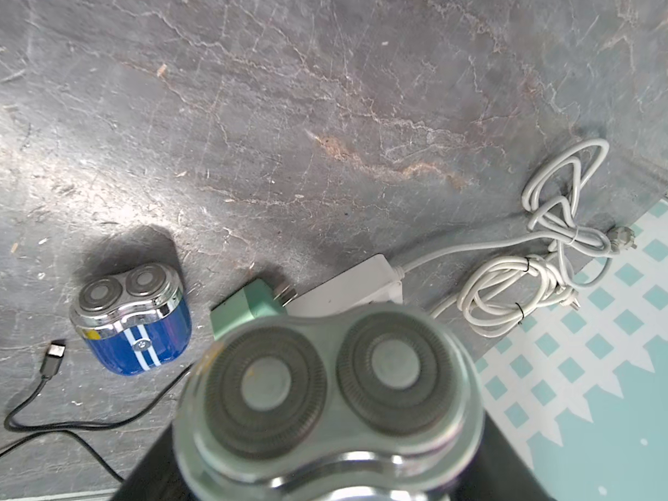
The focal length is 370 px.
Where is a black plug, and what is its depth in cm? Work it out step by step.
Location: (53, 356)
Endpoints: (46, 379), (58, 340)
Size in pixels = sqrt((58 - 46)^2 + (379 - 340)^2) = 41 px
Actual size ≈ 2.7 cm
Distance from the camera = focal length * actual size / size in pixels = 370 * 2.7 / 41 = 24.4 cm
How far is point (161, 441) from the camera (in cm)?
6.0
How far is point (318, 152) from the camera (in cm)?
23.2
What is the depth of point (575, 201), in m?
0.425
